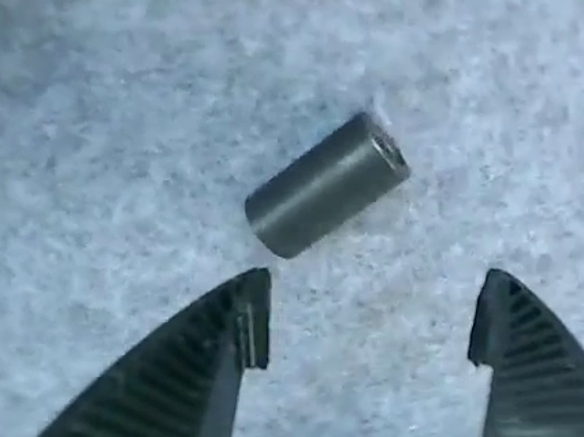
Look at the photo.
Tell me if the spot at pixel x=30, y=204 is beyond 8 inches from the camera. True or false?
false
The spot at pixel x=439, y=434 or the spot at pixel x=458, y=161, which one's closer?
The nearer to the camera, of the spot at pixel x=458, y=161 and the spot at pixel x=439, y=434, is the spot at pixel x=458, y=161.
More than 10 inches between the camera and the spot at pixel x=240, y=189? True or false?
false
Next: the spot at pixel x=573, y=149 or the spot at pixel x=386, y=283, which is closer to the camera?
Weighing the spot at pixel x=573, y=149 against the spot at pixel x=386, y=283 for camera distance, the nearer is the spot at pixel x=573, y=149.
Along the viewing direction, how far away is the spot at pixel x=266, y=4?
The z-distance from the camera to the spot at pixel x=266, y=4 is 5.0 inches.
How far do you reckon the spot at pixel x=439, y=434 is from the spot at pixel x=573, y=149?
Measured in 3D, the distance from the spot at pixel x=439, y=434 to the spot at pixel x=573, y=149 is 4.0 inches.
